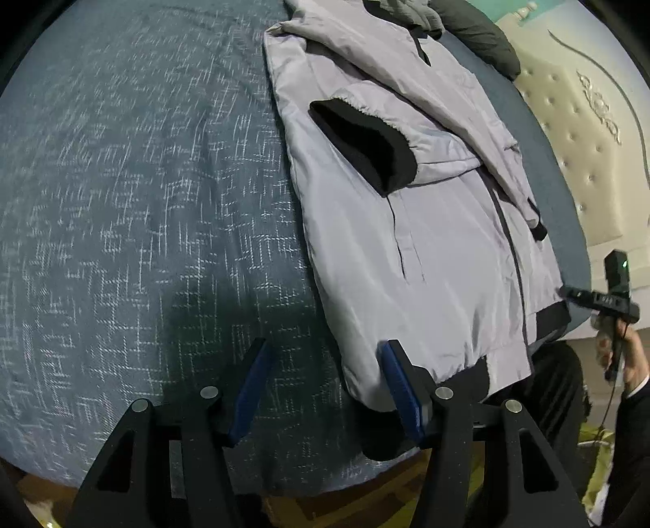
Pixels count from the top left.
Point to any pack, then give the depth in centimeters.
I can't spot any pack.

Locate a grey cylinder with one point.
The camera can't see the grey cylinder from here.

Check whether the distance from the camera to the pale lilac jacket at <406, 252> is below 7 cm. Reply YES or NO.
NO.

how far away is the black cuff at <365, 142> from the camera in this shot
The black cuff at <365, 142> sits about 16.7 cm away.

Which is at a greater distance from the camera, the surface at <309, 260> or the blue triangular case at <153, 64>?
I can't tell, because I don't see any blue triangular case.

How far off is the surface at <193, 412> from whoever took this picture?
That's 6.3 cm.

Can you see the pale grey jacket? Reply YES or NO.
YES.

